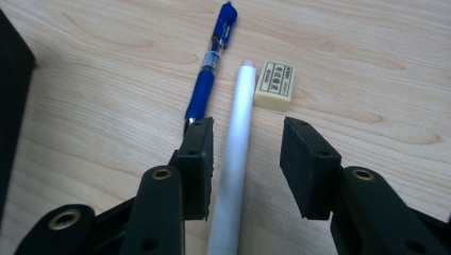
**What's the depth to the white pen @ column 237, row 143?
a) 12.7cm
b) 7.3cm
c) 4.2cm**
a

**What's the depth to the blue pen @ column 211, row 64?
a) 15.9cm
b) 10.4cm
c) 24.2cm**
a

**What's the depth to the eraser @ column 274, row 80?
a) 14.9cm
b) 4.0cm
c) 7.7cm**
a

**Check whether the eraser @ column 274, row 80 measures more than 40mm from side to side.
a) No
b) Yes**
a

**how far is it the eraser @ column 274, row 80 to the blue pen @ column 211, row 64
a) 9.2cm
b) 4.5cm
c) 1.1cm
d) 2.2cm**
b

